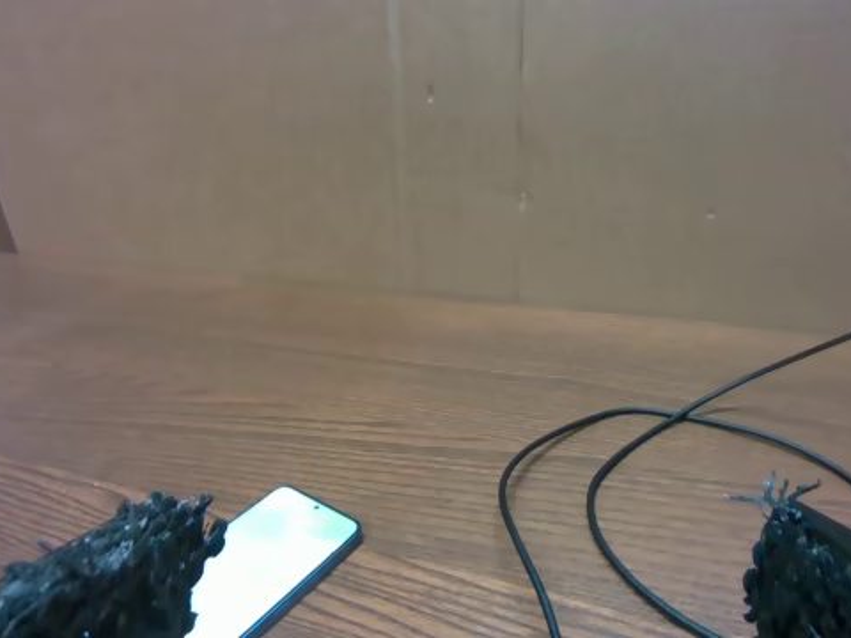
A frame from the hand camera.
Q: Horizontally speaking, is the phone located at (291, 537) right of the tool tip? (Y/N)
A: N
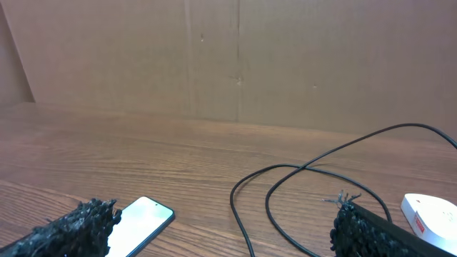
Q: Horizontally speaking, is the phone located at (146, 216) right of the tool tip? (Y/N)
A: N
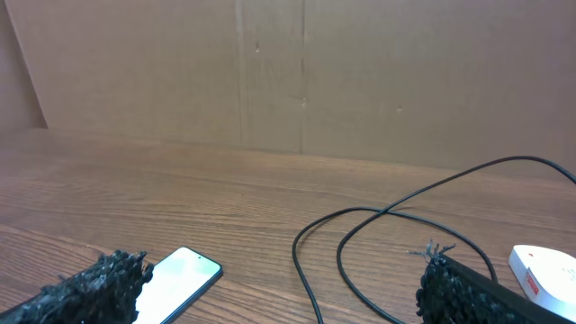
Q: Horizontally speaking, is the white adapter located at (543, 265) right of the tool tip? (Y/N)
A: Y
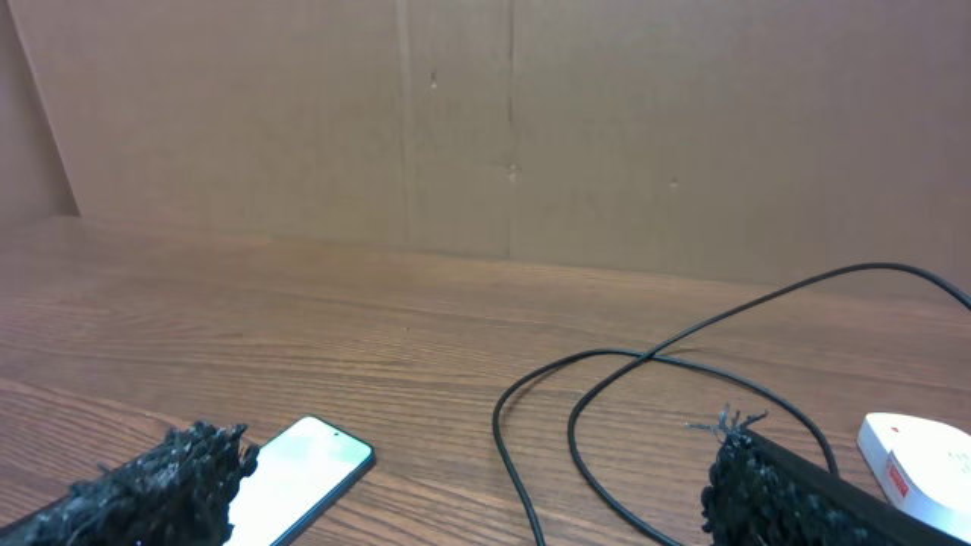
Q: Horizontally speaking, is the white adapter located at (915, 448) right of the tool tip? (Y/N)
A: Y
